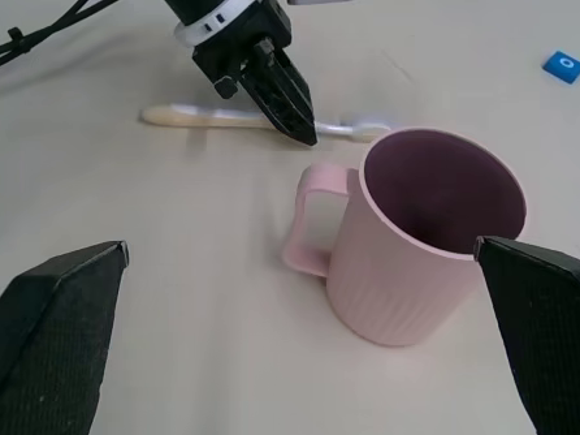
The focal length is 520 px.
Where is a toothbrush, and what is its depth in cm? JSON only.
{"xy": [176, 115], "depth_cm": 37.0}
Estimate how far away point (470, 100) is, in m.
0.44
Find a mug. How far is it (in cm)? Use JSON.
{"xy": [427, 190], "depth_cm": 26.5}
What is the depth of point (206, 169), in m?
0.35
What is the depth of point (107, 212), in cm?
31.8
